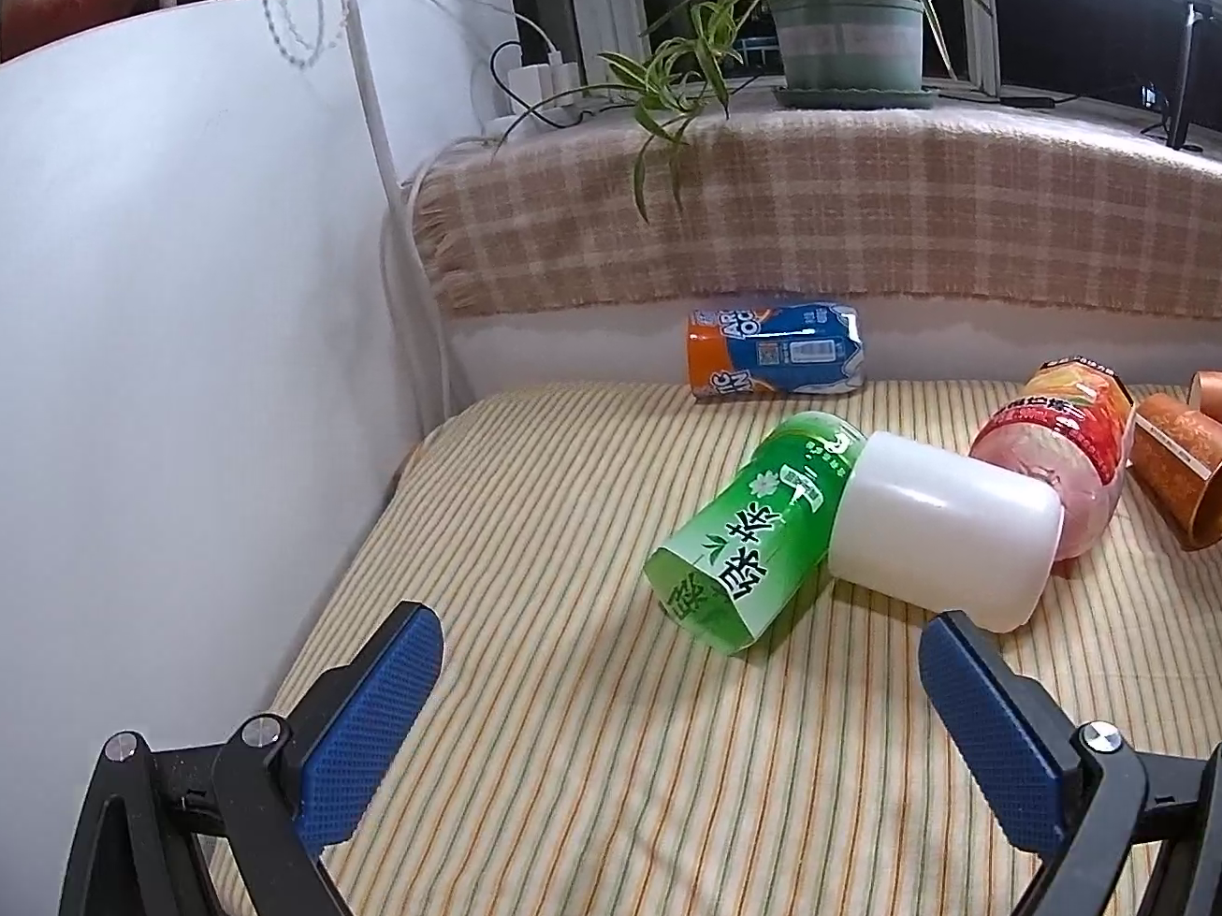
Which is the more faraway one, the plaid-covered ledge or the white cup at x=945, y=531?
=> the plaid-covered ledge
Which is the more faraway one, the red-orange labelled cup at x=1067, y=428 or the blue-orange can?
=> the blue-orange can
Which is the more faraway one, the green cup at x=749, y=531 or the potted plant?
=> the potted plant
